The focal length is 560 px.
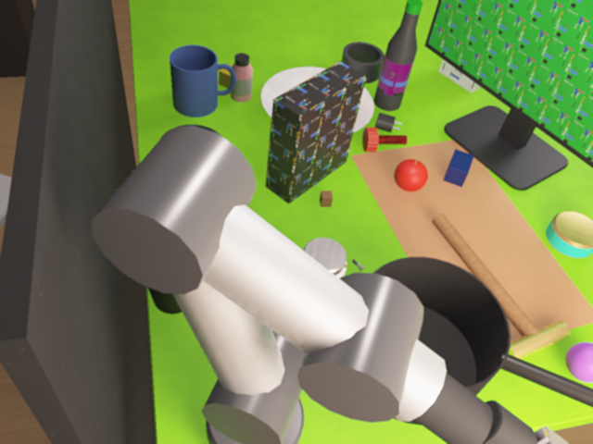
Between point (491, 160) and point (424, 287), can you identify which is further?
point (491, 160)

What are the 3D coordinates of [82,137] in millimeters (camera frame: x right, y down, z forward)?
(-242, -96, 636)

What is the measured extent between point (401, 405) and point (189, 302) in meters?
0.211

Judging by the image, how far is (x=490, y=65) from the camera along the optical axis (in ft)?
3.621

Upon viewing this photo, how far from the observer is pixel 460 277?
793mm

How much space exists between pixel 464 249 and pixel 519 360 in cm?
26.7

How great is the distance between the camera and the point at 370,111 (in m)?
1.159

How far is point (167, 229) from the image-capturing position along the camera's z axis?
393 millimetres

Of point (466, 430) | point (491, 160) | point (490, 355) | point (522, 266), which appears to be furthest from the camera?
point (491, 160)

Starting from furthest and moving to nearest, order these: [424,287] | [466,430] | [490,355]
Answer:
[424,287] > [490,355] > [466,430]

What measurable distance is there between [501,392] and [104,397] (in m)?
0.536

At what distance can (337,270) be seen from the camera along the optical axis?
74.4 centimetres

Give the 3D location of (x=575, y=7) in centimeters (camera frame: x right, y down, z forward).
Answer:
(46.0, -35.3, 92.3)

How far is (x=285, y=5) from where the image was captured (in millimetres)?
1450

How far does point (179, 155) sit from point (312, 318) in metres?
0.172

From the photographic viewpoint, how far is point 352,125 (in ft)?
3.284

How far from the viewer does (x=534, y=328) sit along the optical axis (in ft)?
2.755

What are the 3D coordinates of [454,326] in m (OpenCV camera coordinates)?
(0.241, 0.159, 0.854)

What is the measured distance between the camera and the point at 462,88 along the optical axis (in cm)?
128.5

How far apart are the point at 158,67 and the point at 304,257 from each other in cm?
87.6

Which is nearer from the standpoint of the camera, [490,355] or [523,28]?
[490,355]

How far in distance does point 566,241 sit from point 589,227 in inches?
2.47
